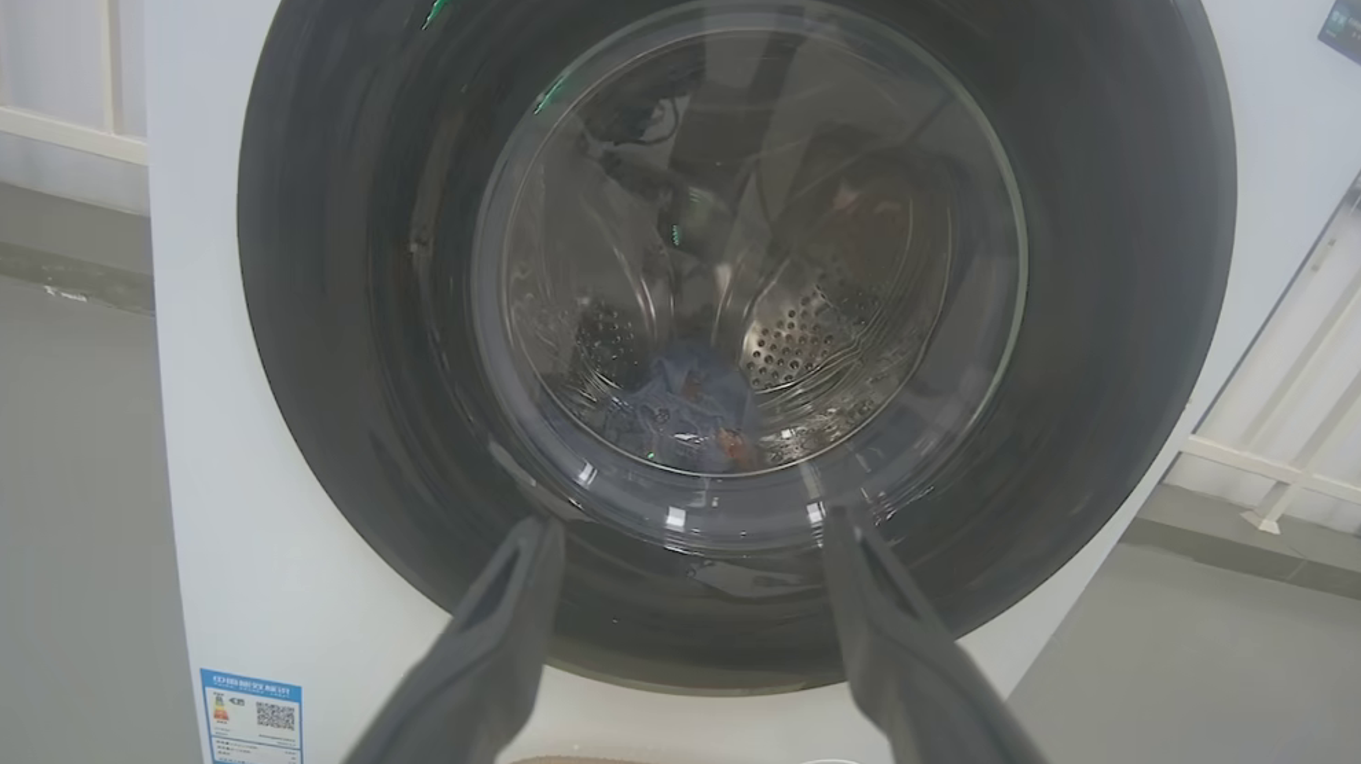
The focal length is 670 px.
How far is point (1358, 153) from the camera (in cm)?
33.2
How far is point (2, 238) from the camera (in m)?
0.855
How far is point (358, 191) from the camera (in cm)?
28.6
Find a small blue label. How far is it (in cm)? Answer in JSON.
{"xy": [250, 719], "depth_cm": 45.6}
